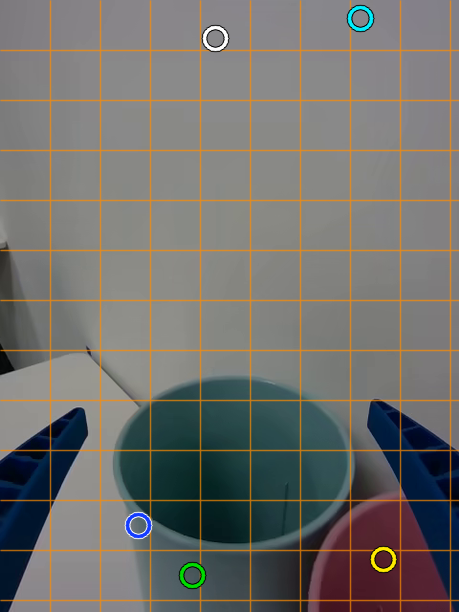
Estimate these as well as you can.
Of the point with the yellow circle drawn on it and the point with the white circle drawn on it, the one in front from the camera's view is the point with the yellow circle drawn on it.
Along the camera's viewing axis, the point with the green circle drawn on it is 0.21m out.
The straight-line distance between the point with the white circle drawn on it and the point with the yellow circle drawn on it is 0.40m.
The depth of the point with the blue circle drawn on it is 0.22m.
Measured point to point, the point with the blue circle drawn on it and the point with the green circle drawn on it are 0.04m apart.
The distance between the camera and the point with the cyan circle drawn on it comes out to 0.22m.
